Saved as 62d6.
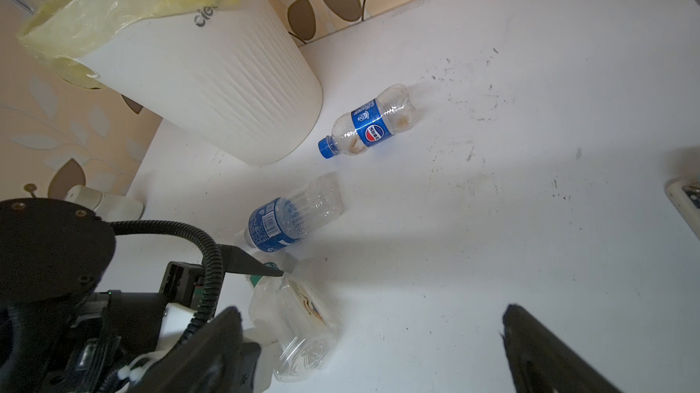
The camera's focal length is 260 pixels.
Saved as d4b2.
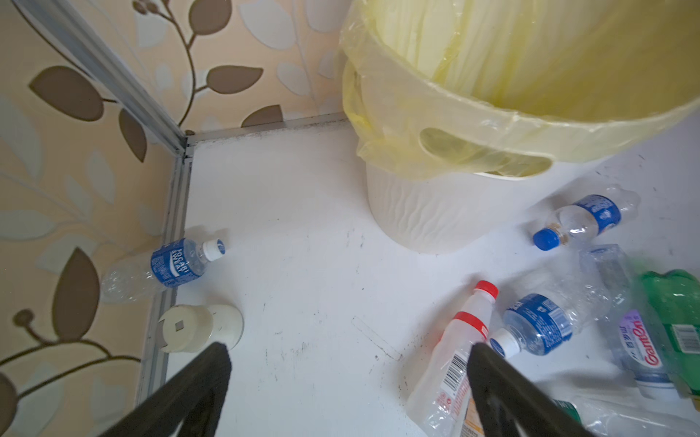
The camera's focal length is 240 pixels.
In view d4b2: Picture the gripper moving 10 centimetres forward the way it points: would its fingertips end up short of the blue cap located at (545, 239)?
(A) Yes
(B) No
A
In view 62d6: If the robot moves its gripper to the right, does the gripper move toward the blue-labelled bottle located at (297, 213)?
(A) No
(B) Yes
A
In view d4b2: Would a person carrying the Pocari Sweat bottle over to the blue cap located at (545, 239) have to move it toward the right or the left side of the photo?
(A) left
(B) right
B
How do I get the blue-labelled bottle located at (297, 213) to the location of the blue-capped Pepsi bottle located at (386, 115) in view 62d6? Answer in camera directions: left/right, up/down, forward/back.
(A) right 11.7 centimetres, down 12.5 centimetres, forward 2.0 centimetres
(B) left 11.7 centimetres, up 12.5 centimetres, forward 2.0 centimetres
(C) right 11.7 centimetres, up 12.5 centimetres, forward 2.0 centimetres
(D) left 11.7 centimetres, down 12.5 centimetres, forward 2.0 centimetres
C
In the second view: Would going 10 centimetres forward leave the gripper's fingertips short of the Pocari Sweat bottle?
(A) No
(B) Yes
B
